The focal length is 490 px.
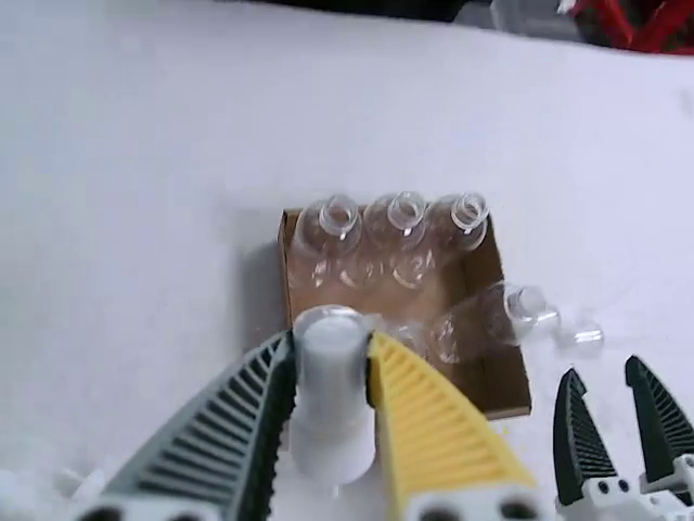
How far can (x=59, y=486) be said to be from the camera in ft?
0.964

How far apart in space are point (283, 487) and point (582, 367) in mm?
258

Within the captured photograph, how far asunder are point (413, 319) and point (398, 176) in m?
0.130

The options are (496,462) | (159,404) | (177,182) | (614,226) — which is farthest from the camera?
(614,226)

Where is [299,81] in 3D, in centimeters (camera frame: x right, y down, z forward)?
(-4.3, -16.2, 44.4)

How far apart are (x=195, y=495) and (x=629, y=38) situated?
70.97 inches

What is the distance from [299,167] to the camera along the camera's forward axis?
16.29 inches

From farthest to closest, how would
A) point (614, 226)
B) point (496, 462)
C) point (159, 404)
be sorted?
point (614, 226), point (159, 404), point (496, 462)

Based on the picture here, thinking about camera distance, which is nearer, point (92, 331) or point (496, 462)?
point (496, 462)

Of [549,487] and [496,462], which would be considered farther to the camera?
[549,487]

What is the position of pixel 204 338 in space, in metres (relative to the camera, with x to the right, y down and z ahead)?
(-0.101, 0.055, 0.346)

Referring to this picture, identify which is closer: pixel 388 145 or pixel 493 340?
pixel 493 340

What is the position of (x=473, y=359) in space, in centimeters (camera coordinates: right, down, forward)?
(10.0, 7.9, 38.8)

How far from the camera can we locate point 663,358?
0.428 m

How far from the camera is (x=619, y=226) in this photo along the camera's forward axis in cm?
47.0

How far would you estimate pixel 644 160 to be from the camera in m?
0.508

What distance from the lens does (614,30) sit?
152.4cm

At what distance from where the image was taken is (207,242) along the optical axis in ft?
1.220

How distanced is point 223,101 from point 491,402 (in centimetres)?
32.9

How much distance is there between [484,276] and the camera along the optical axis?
0.394 metres

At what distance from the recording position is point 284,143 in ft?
1.372

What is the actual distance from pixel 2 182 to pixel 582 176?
0.496m

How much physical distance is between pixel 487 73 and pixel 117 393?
17.30 inches
